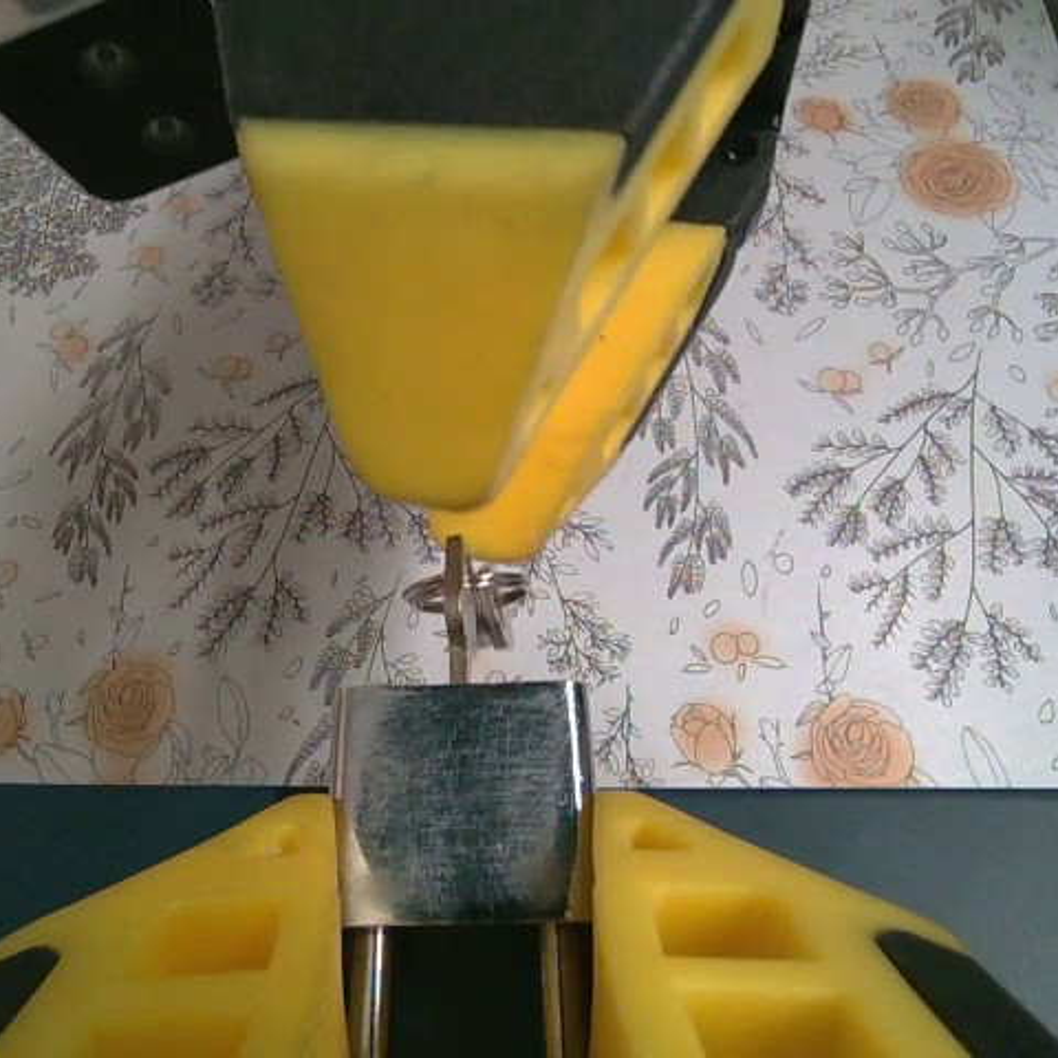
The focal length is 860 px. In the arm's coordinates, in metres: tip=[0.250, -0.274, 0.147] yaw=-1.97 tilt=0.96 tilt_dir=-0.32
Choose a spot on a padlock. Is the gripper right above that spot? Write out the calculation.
Padlock: at (463, 794)
Going straight down, the gripper lands at: (464, 844)
Error right in the picture ~ 0.001 m
Error up in the picture ~ 0.005 m
Picture right, in the arm's axes = (cos(yaw), sin(yaw)) = (cos(-1.97), sin(-1.97)) = (-0.389, -0.921)
Picture up, in the arm's axes = (-sin(yaw), cos(yaw)) = (0.921, -0.389)
Move = error right * picture right + error up * picture up = 0.001 * (-0.389, -0.921) + 0.005 * (0.921, -0.389) = (0.004, -0.003) m
Target = tip + move = (0.250, -0.274) + (0.004, -0.003) = (0.254, -0.277) m
Length of the move = sqrt(0.004**2 + (-0.003)**2) = 0.005 m
Lined up (within 0.02 m)? 0.005 < 0.02, so yes
